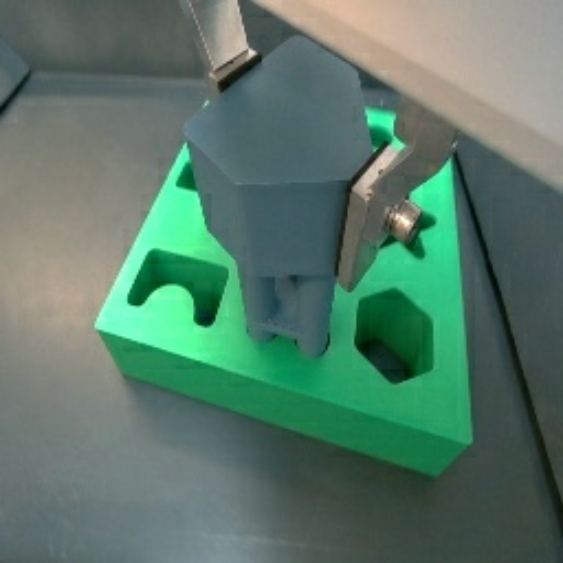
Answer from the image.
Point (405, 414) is 4.9 cm above the table.
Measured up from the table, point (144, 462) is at 0.0 cm.
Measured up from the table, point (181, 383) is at 1.7 cm.
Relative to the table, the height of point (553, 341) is 2.6 cm.
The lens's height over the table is 22.8 cm.
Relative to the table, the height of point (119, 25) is 4.2 cm.
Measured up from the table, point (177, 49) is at 2.4 cm.
